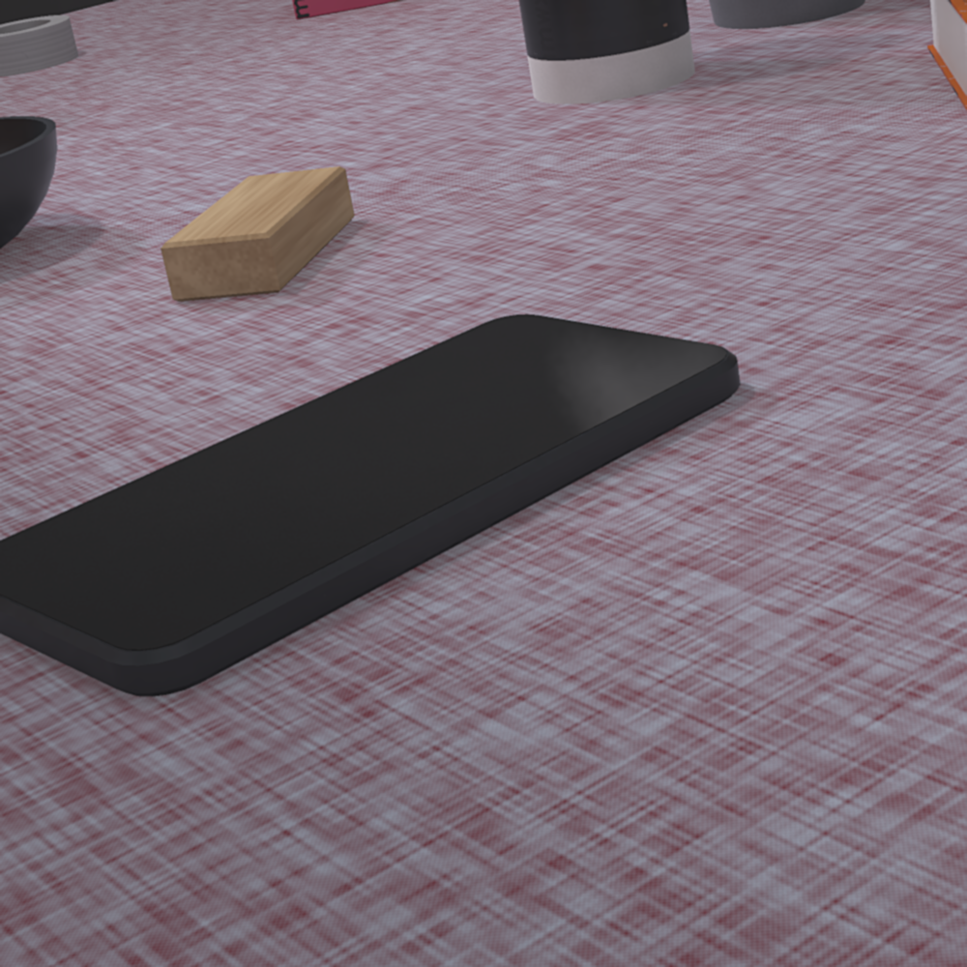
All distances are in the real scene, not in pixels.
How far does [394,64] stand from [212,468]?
1.488ft

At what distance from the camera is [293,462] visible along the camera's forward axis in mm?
363

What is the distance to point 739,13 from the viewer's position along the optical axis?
0.729m

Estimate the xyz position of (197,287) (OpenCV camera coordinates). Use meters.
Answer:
(-0.075, -0.052, 0.506)

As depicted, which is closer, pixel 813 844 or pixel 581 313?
pixel 813 844

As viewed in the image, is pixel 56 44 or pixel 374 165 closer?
pixel 374 165

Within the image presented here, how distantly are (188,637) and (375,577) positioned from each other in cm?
3.6

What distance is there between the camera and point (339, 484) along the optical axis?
1.144ft

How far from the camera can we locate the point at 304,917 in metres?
0.240

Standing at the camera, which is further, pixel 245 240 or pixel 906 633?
pixel 245 240

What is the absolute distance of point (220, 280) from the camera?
50.3cm

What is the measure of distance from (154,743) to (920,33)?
476 millimetres

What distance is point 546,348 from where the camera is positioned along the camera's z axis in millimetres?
400

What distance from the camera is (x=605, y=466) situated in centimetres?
35.7

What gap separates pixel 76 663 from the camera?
310 mm

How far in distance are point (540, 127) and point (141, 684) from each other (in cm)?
37.3

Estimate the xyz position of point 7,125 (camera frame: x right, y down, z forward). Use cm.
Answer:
(-15.5, -11.6, 62.2)
